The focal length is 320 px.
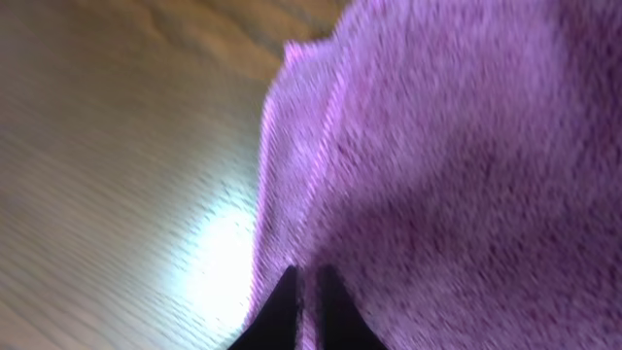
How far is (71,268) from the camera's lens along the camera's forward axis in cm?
16.6

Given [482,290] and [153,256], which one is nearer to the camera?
[482,290]

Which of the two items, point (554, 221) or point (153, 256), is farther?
point (153, 256)

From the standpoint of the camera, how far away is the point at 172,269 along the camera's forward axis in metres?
0.152

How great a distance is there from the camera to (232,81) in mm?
137

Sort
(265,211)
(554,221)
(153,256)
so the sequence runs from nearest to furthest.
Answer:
(554,221) < (265,211) < (153,256)

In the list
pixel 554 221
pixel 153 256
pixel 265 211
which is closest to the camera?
pixel 554 221

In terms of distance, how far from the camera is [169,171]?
0.148 meters

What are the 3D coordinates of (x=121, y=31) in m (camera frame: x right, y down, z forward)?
(-0.087, -0.067, 0.146)

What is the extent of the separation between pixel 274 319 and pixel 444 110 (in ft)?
0.273

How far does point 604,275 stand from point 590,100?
0.176ft

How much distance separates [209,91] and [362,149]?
0.244ft

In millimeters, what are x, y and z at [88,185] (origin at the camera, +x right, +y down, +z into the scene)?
(-111, 6, 159)

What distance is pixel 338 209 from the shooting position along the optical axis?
116 millimetres

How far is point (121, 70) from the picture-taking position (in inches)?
5.84

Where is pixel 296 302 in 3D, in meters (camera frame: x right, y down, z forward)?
(-0.003, 0.030, 0.072)

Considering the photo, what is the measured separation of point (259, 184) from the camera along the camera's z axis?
136mm

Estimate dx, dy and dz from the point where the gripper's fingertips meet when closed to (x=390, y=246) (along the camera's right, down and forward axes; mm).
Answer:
(29, -9, 16)

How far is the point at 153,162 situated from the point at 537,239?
15.7 cm

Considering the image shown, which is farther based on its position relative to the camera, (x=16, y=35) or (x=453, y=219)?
(x=16, y=35)

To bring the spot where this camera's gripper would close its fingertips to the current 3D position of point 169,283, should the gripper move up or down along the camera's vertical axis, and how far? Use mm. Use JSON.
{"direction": "down", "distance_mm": 19}

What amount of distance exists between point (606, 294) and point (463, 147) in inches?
2.47

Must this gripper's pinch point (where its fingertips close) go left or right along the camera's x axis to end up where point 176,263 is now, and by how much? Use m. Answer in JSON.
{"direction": "left", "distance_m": 0.063}

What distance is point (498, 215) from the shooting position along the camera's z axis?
3.99 inches

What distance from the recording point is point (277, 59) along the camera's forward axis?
0.433ft

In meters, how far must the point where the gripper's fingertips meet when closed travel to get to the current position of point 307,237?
0.028
